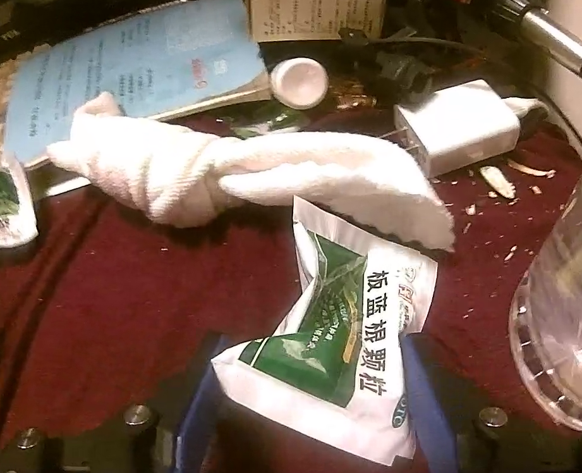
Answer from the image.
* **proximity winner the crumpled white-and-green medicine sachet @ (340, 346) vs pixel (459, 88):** the crumpled white-and-green medicine sachet @ (340, 346)
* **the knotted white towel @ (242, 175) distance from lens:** 5.9 inches
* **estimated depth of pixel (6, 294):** 6.3 inches
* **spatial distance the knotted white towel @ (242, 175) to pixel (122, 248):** 2.7 inches
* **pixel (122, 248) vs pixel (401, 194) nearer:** pixel (401, 194)
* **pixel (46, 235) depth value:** 7.1 inches
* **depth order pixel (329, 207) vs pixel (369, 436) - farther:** pixel (329, 207)
